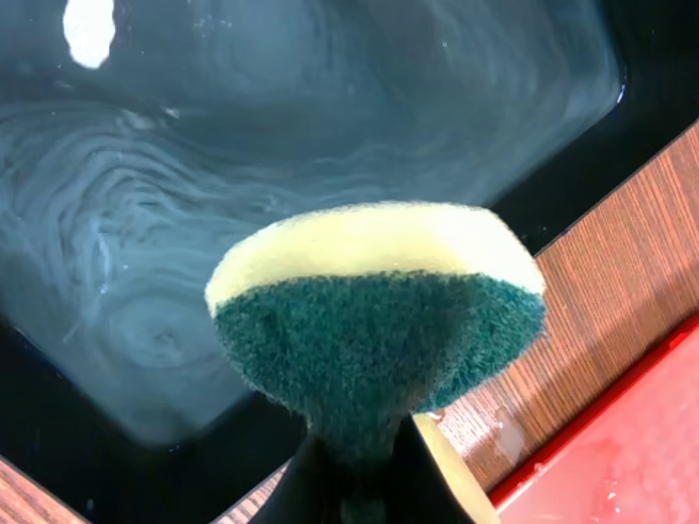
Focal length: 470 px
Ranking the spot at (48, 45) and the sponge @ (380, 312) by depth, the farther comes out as the spot at (48, 45).
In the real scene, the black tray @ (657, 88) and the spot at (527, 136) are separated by 0.055 m, point to point.
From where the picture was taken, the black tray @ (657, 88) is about 0.187 m away.
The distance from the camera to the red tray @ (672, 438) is 0.280 m.
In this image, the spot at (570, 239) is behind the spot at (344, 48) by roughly 0.056 m.
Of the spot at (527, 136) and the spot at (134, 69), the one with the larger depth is the spot at (527, 136).
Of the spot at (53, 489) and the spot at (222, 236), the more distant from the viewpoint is the spot at (222, 236).
